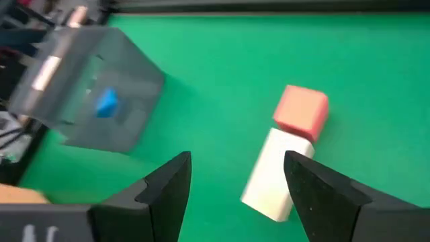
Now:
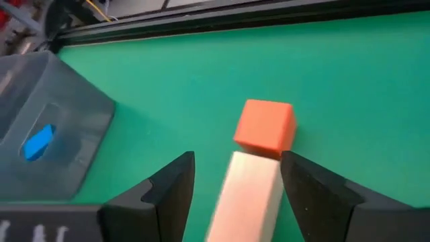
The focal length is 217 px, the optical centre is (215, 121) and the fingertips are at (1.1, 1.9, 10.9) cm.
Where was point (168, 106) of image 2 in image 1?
[214, 82]
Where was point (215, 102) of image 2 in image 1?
[256, 82]
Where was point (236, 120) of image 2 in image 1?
[276, 101]
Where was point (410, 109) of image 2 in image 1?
out of view
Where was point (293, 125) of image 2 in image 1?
[325, 112]
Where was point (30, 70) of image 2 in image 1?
[96, 42]
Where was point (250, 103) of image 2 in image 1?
[290, 88]
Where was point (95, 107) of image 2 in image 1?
[150, 78]
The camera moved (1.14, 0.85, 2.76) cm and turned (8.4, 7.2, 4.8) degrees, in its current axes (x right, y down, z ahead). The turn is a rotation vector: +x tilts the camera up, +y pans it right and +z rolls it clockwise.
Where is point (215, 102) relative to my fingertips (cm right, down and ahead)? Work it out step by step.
Same point in image 1: (256, 82)
Lens distortion: small
Corrected for the turn = (256, 82) rotated by (-8.4, -7.2, -4.8) degrees = (226, 113)
Parallax in x = 226 - 215 = 11 px
Pixels from centre = 226 - 215 = 11 px
Depth = (focal length * move right - pixels from centre * move ahead) / parallax = (217 * 1.14 - 11 * 2.76) / 11 = (247.38 - 30.36) / 11 = 217.02 / 11 = 19.7 cm
Right of the camera = (x - centre x) * depth / focal length = (215 - 215) * 19.7 / 217 = 0.0 cm
Down from the camera = (y - centre y) * depth / focal length = (102 - 121) * 19.7 / 217 = -1.7 cm
From the fingertips = (right, down, depth) - fingertips = (0.0, -1.7, 19.7) - (1.1, 1.9, 10.9) = (-1.1, -3.6, 8.8) cm
Is that point where the fingertips would close? no
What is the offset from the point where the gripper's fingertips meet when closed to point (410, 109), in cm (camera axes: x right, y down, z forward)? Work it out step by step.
Same point in image 1: out of view, so can't triangulate
Depth ≈ 13.3 cm
Right of the camera ≈ 12.2 cm
Down from the camera ≈ -0.8 cm
From the fingertips = (right, down, depth) - fingertips = (12.2, -0.8, 13.3) - (1.1, 1.9, 10.9) = (11.1, -2.7, 2.4) cm
Is that point where the fingertips would close? no
